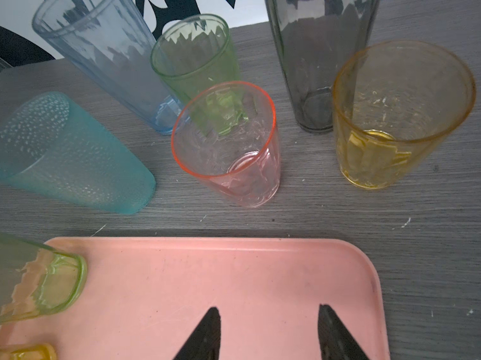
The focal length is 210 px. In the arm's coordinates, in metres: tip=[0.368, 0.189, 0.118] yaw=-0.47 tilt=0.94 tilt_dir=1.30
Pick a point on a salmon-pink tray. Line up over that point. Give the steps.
Salmon-pink tray: at (156, 281)
Spot straight below the gripper: (298, 307)
Error right in the image: about -0.144 m
Error up in the image: about 0.022 m
Image right, in the arm's axes = (cos(yaw), sin(yaw)) = (cos(-0.47), sin(-0.47)) = (0.892, -0.453)
Image up, in the arm's axes = (-sin(yaw), cos(yaw)) = (0.453, 0.892)
Move = error right * image right + error up * image up = -0.144 * (0.892, -0.453) + 0.022 * (0.453, 0.892) = (-0.118, 0.085) m
New position = tip + move = (0.368, 0.189) + (-0.118, 0.085) = (0.250, 0.274) m
Distance to move = sqrt((-0.118)^2 + 0.085^2) = 0.145 m
Lined up before moving (within 0.02 m)? 0.145 >= 0.02, so no
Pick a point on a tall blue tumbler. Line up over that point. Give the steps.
Tall blue tumbler: at (97, 32)
Spot straight below the gripper: (298, 307)
Error right in the image: about -0.139 m
Error up in the image: about 0.196 m
Image right, in the arm's axes = (cos(yaw), sin(yaw)) = (cos(-0.47), sin(-0.47)) = (0.892, -0.453)
Image up, in the arm's axes = (-sin(yaw), cos(yaw)) = (0.453, 0.892)
Move = error right * image right + error up * image up = -0.139 * (0.892, -0.453) + 0.196 * (0.453, 0.892) = (-0.035, 0.238) m
New position = tip + move = (0.368, 0.189) + (-0.035, 0.238) = (0.333, 0.427) m
Distance to move = sqrt((-0.035)^2 + 0.238^2) = 0.241 m
Lined up before moving (within 0.02 m)? 0.241 >= 0.02, so no
